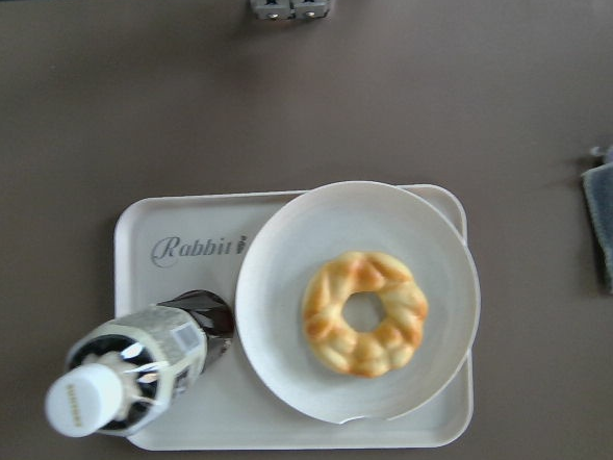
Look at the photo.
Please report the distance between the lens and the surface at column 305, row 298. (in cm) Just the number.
40.8
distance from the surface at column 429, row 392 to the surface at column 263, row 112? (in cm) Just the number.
28.0
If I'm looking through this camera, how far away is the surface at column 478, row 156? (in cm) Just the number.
42.3
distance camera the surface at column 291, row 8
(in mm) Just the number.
420
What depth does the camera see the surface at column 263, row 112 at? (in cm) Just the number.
43.5
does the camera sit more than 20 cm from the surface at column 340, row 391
Yes.
